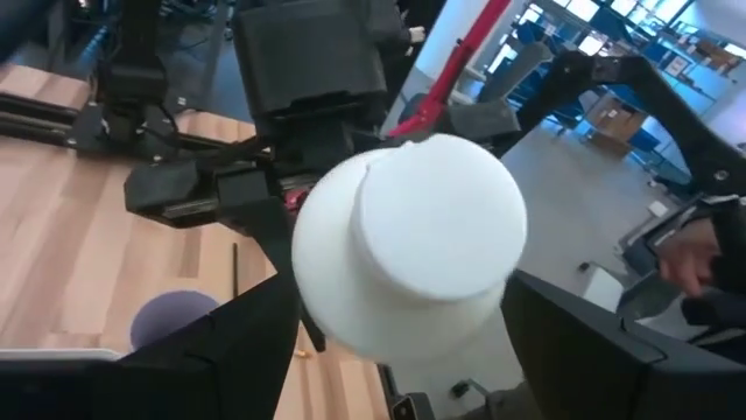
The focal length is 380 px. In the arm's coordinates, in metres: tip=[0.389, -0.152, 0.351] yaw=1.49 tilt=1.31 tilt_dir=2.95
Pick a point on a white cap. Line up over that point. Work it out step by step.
White cap: pixel (410, 232)
Going straight down, the gripper lands: below the picture
Offset right in the picture ≈ -0.016 m
Offset up in the picture ≈ -0.020 m (measured in the arm's xy plane; from this camera angle, the point appears above the landing spot)
Picture right, in the arm's axes = (cos(yaw), sin(yaw)) = (cos(1.49), sin(1.49)) = (0.081, 0.997)
Picture up, in the arm's axes = (-sin(yaw), cos(yaw)) = (-0.997, 0.081)
Move = offset right × picture right + offset up × picture up = -0.016 × (0.081, 0.997) + (-0.020) × (-0.997, 0.081) = (0.019, -0.018) m
Goal = tip + move = (0.389, -0.152) + (0.019, -0.018) = (0.408, -0.170) m
Length of the move = √(0.019² + (-0.018)²) = 0.026 m
Lined up before the move (within 0.02 m)? 0.026 ≥ 0.02, so no
